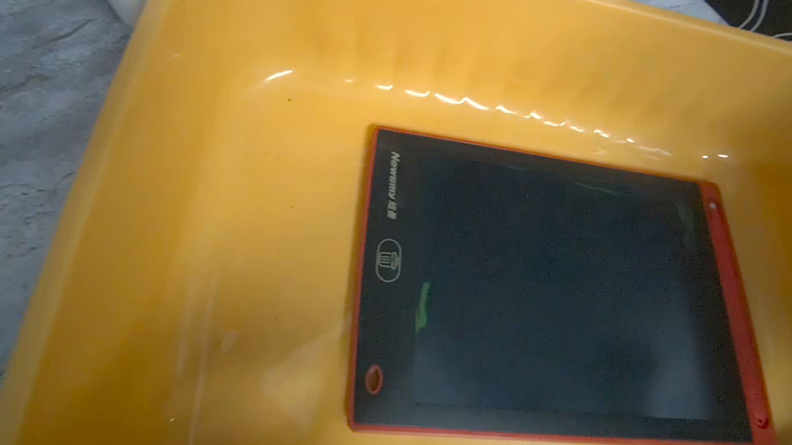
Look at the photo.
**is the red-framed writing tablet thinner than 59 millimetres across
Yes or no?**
No.

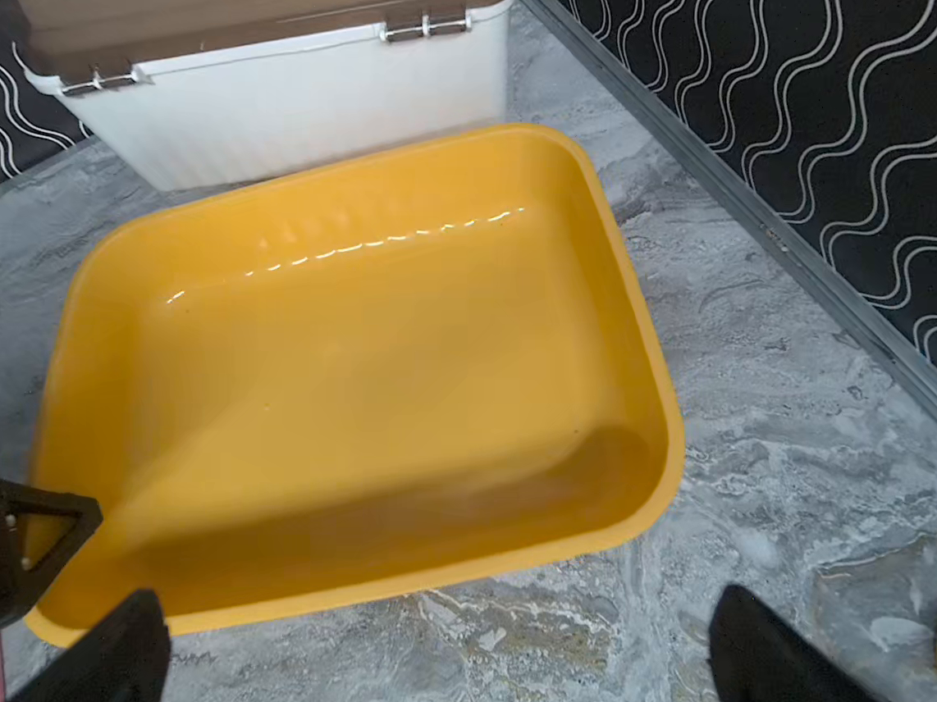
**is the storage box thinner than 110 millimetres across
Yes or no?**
No.

